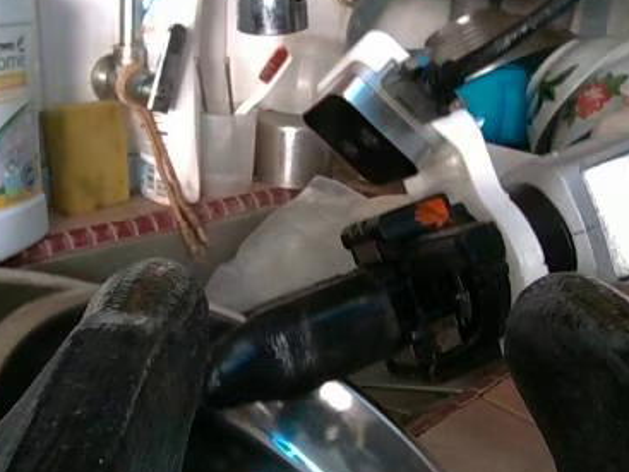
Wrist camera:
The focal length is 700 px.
Of the two, the spot at pixel x=120, y=160 and the spot at pixel x=161, y=455, the farther is the spot at pixel x=120, y=160.
Of the two, the spot at pixel x=179, y=100 and the spot at pixel x=40, y=409, the farther is the spot at pixel x=179, y=100.
The spot at pixel x=545, y=284 and the spot at pixel x=185, y=218 differ in depth, and the closer of them is the spot at pixel x=545, y=284.
The distance between the lens and the spot at pixel x=173, y=138 is 60.6 cm.
The spot at pixel x=545, y=284 and the spot at pixel x=179, y=100 sit about 53.2 cm from each other.
Measured point to point, the spot at pixel x=185, y=218 and the spot at pixel x=161, y=455 are 54.8 cm apart.
